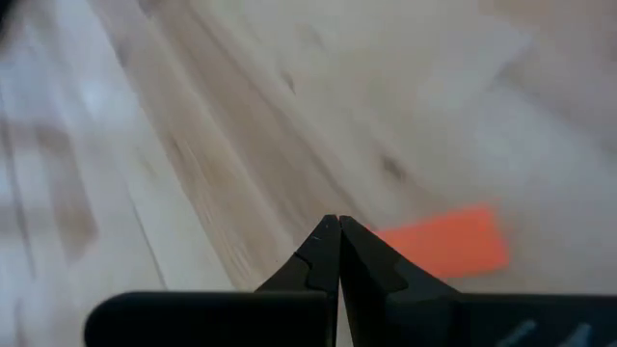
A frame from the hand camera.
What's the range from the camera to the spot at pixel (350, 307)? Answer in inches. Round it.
Approximately 3 in.
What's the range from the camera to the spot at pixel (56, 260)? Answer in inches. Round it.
Approximately 10 in.
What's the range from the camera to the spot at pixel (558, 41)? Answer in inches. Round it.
Approximately 4 in.
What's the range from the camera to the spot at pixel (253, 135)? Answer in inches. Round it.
Approximately 7 in.
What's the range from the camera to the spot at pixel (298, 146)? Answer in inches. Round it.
Approximately 6 in.
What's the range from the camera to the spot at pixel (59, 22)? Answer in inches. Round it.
Approximately 13 in.
